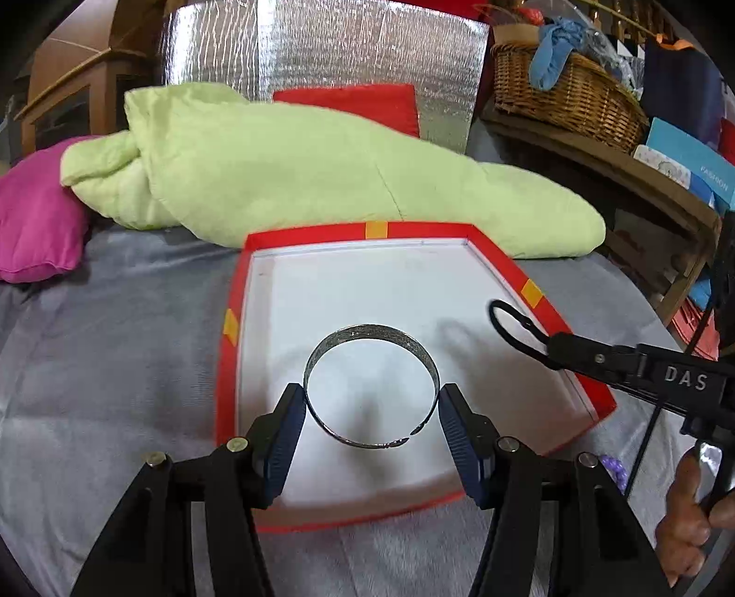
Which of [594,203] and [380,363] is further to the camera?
[594,203]

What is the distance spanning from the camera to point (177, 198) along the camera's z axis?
23.1 centimetres

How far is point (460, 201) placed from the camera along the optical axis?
324mm

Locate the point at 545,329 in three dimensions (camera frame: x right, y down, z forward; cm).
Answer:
(16.4, 2.7, 22.6)

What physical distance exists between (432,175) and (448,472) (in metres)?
0.30

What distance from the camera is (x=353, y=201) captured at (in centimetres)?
29.4

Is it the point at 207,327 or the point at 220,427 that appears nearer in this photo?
the point at 220,427

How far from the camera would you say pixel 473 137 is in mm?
860

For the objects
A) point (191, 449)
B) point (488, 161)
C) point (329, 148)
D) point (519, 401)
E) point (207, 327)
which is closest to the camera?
point (191, 449)

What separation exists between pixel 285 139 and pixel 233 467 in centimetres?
29.0

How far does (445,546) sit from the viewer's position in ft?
0.35

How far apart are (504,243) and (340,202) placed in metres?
0.22

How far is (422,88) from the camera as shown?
70.3 centimetres

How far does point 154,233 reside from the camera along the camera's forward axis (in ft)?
0.95

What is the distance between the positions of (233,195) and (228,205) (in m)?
0.01

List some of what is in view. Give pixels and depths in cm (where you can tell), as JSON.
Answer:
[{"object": "rolled pale green quilt", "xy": [300, 174], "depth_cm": 26.8}, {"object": "shallow red box", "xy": [239, 287], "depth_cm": 22.3}, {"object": "magenta pillow", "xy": [34, 216]}, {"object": "grey sheet", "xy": [113, 369]}, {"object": "open silver cuff bangle", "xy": [370, 341]}]

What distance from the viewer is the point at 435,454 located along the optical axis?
14.9cm

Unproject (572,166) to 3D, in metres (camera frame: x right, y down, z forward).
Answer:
(0.710, -0.477, 0.732)
